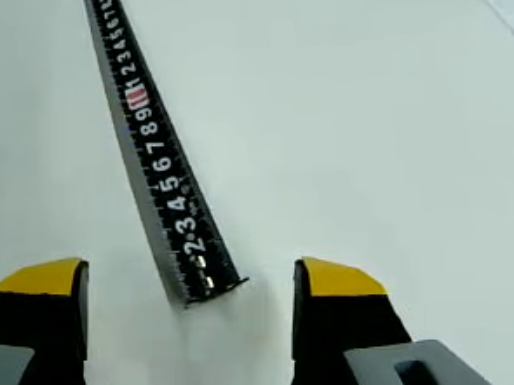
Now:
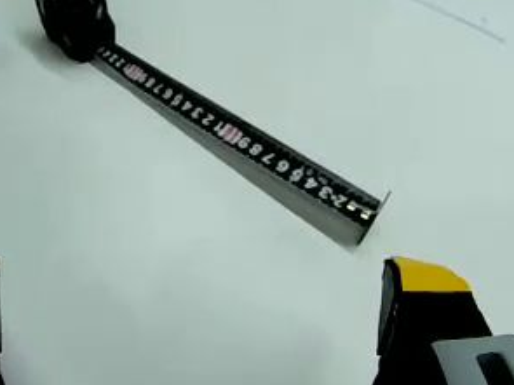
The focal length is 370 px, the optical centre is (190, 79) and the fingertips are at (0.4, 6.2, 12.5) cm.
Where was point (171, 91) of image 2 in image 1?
[117, 22]
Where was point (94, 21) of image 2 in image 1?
out of view
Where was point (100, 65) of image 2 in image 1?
out of view
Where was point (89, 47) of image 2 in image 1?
out of view
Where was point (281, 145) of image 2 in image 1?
[174, 138]
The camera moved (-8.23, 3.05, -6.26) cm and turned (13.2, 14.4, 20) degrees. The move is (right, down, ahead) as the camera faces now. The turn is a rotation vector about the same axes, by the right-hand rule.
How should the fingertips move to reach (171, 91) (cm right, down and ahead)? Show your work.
In image 1: (117, 22)
Lens distortion: small
With the camera's turn undone = (117, 22) rotated by (-13.2, -14.4, -20) degrees = (13, 153)
Disparity in x = 13 - 171 = -158 px
Pixels from centre = 13 - 190 = -177 px
Depth = (focal length * move right - pixels from centre * move ahead) / disparity = (370 * (-8.23) - (-177) * (-6.26)) / (-158) = (-3045.1 - 1108.02) / (-158) = -4153.12 / (-158) = 26.3 cm
Right of the camera = (x - centre x) * depth / focal length = (171 - 190) * 26.3 / 370 = -1.4 cm
Down from the camera = (y - centre y) * depth / focal length = (91 - 79) * 26.3 / 370 = 0.9 cm
Offset = (right, down, depth) - fingertips = (-1.4, 0.9, 26.3) - (0.4, 6.2, 12.5) = (-1.8, -5.3, 13.8) cm
Between the fingers? no
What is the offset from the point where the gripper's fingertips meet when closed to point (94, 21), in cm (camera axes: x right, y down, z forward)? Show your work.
In image 1: out of view, so can't triangulate
Depth ~ 29.9 cm
Right of the camera ~ -8.0 cm
Down from the camera ~ -4.8 cm
Offset = (right, down, depth) - fingertips = (-8.0, -4.8, 29.9) - (0.4, 6.2, 12.5) = (-8.4, -11.0, 17.4) cm
Between the fingers? no
